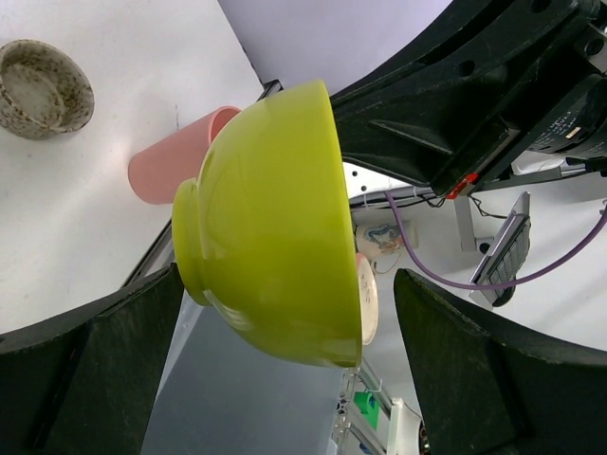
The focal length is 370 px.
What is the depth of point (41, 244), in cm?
30.8
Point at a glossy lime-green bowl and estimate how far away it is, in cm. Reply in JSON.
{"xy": [264, 239], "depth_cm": 10.4}
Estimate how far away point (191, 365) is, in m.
0.428
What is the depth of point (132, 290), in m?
0.113
